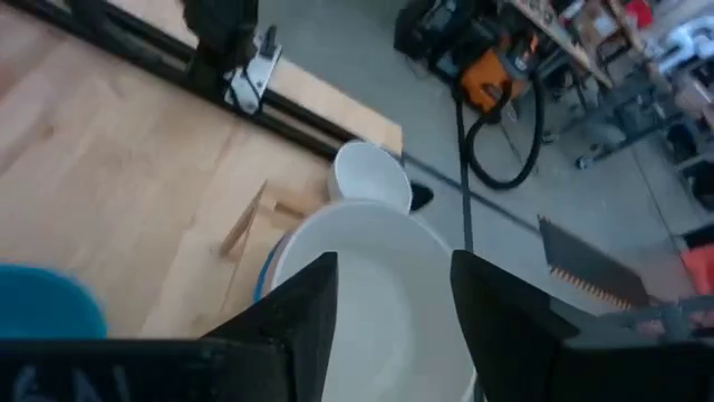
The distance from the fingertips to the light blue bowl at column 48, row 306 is 37.8 cm.
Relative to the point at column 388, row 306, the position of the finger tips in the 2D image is higher.
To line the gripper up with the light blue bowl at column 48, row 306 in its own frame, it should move 29.8 cm to the left and 14.9 cm down.
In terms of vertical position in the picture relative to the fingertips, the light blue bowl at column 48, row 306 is further down.
